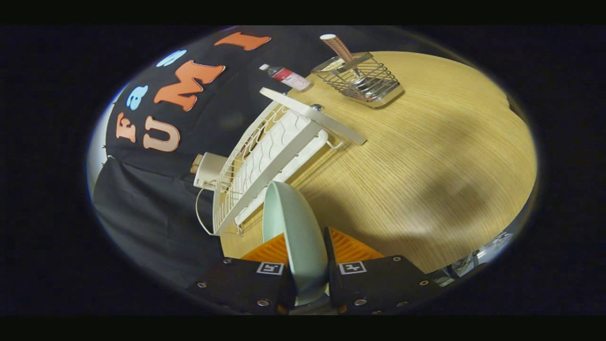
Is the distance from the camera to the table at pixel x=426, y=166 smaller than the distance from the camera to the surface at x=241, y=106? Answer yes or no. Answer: Yes
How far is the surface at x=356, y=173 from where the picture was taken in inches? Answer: Approximately 7.2 inches.
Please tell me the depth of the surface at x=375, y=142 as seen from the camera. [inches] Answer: Somewhere near 7.0 inches.
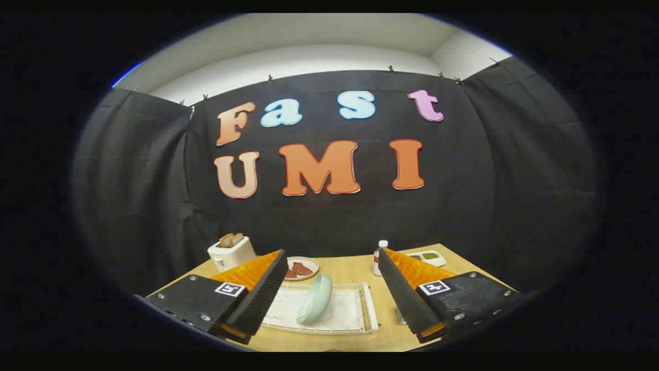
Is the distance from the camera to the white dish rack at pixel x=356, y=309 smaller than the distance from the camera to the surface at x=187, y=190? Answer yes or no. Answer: Yes
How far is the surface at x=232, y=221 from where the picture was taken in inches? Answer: Approximately 33.9 inches.
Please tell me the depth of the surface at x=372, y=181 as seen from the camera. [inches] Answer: Somewhere near 31.4 inches.
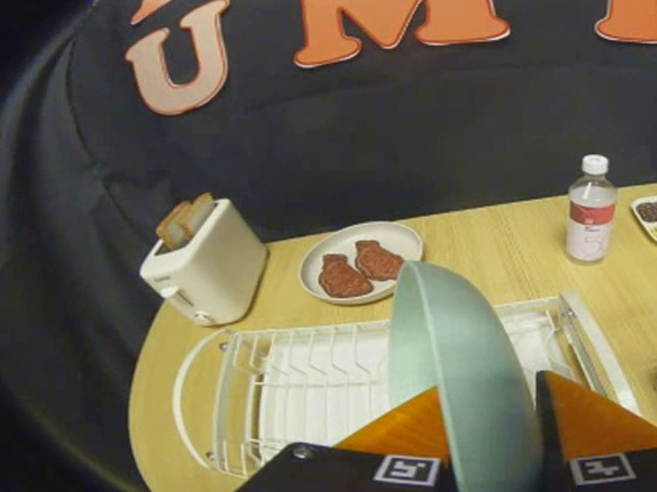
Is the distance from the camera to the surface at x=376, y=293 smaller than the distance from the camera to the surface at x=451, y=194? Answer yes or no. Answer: Yes
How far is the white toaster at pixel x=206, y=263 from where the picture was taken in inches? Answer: Approximately 21.4 inches.
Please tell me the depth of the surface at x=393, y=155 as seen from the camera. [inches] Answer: Somewhere near 25.8 inches.
